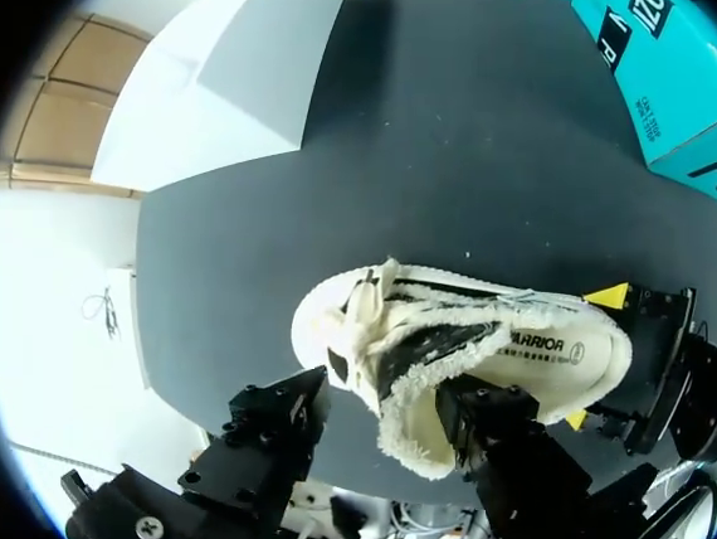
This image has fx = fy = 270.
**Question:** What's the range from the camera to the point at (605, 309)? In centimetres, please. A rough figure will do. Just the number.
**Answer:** 13

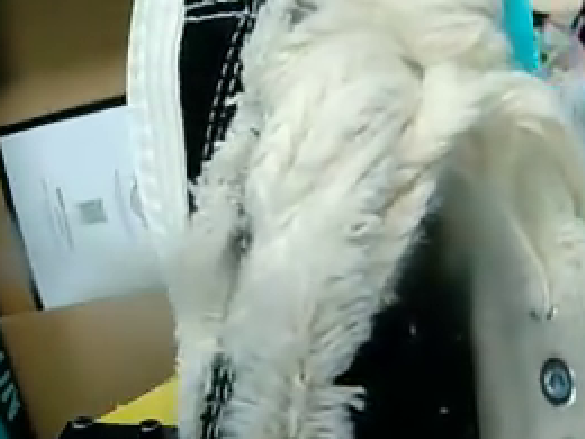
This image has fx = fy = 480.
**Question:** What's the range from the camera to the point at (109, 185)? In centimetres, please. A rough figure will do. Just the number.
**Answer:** 26

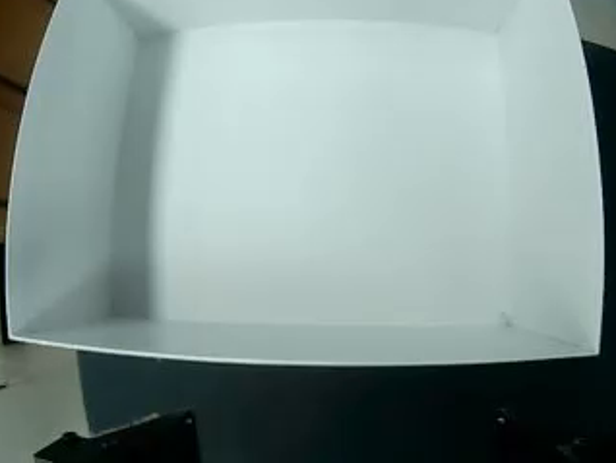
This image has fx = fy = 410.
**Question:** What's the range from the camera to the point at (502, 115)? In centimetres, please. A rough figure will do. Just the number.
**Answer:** 34

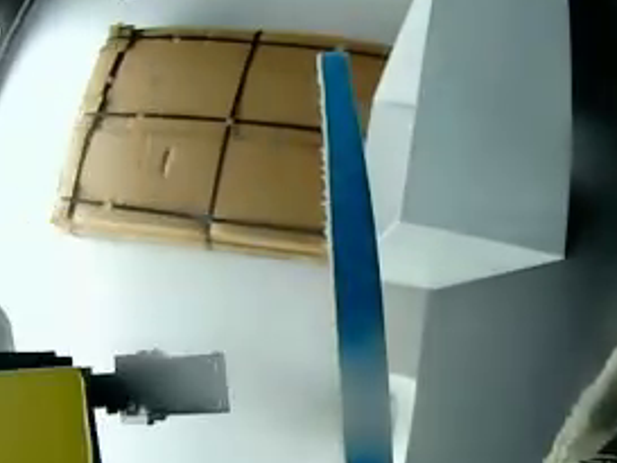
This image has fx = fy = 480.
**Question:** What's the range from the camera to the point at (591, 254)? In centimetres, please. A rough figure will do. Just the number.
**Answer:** 31

